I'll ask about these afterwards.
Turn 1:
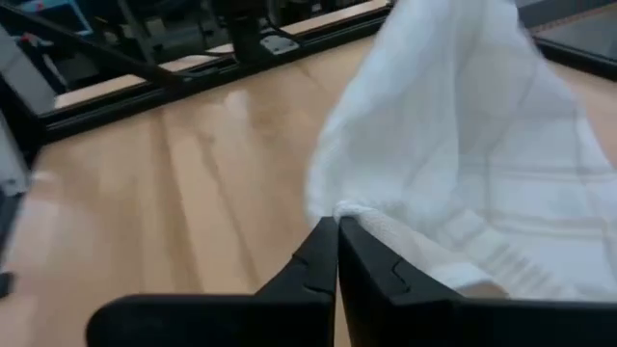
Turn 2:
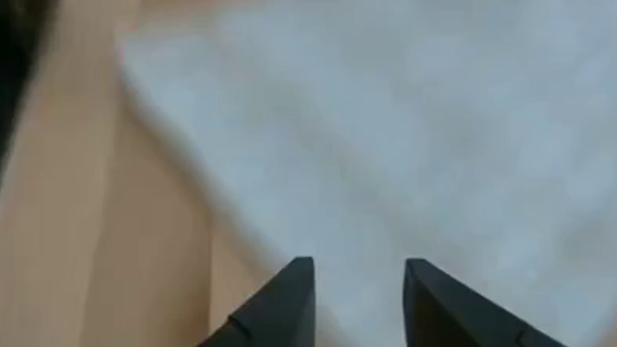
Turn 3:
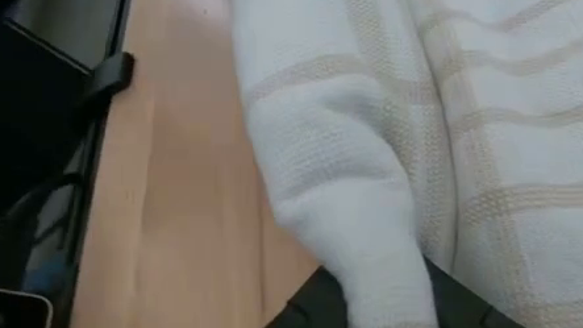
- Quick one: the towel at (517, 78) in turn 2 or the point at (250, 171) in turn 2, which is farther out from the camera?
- The towel at (517, 78) in turn 2.
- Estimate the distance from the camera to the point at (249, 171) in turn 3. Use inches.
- 5.3in.
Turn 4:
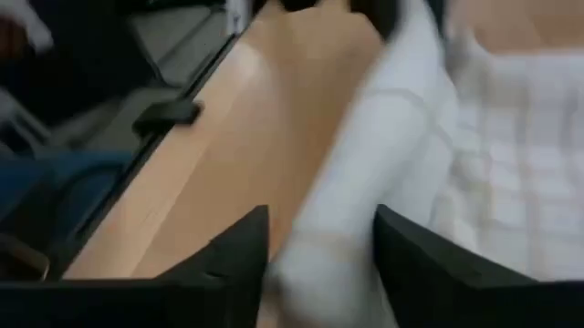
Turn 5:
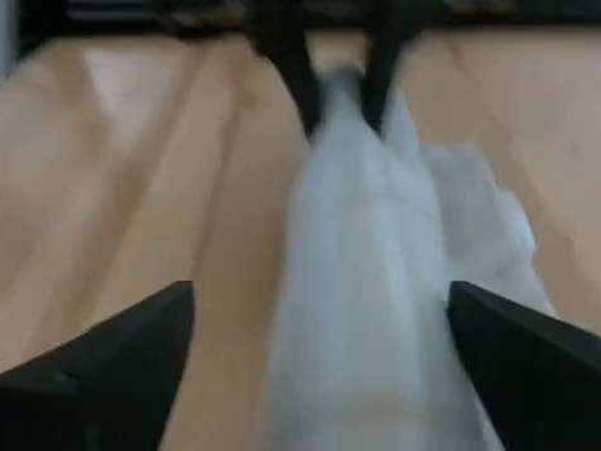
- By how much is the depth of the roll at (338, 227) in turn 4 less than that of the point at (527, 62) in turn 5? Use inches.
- 9.6in.
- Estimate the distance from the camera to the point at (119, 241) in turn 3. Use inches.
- 5.9in.
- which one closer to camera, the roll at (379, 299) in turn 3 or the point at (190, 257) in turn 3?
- The roll at (379, 299) in turn 3.
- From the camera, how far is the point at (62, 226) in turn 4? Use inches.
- 7.1in.
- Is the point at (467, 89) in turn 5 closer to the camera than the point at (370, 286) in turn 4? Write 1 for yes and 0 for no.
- 0
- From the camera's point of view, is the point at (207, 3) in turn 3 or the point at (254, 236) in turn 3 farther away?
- The point at (207, 3) in turn 3.
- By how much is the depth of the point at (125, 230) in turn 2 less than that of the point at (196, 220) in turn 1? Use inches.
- 4.5in.
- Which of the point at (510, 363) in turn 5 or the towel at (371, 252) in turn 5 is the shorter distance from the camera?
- The point at (510, 363) in turn 5.
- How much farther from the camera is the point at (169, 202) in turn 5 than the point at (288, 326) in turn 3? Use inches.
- 6.3in.
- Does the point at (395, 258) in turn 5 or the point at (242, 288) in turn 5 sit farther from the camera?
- The point at (242, 288) in turn 5.
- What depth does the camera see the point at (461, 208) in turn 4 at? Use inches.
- 5.3in.
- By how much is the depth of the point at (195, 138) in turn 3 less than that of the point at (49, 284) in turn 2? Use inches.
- 1.6in.
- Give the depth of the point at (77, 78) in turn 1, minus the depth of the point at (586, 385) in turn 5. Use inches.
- 80.7in.
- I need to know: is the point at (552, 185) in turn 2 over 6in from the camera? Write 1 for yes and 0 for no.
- 1
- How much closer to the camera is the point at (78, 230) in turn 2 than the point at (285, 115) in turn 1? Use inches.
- 9.3in.
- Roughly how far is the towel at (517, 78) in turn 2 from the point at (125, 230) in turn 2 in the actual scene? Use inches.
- 8.1in.
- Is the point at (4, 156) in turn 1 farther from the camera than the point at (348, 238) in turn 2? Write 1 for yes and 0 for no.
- 1
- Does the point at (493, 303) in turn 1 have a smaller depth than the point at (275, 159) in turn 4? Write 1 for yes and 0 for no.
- 1
